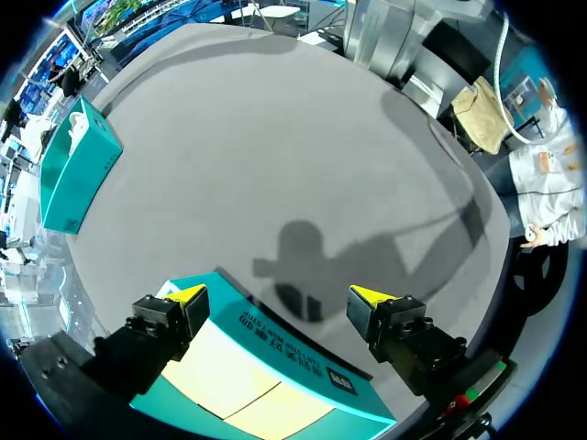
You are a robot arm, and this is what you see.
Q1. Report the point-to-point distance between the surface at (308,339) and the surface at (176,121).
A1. 52.8 cm

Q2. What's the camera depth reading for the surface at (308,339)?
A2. 28.0 cm

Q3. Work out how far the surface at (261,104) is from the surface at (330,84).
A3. 17.5 cm

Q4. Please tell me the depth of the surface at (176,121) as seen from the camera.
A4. 35.8 cm

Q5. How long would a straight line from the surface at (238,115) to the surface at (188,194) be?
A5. 19.3 cm

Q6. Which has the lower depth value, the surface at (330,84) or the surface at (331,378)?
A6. the surface at (331,378)

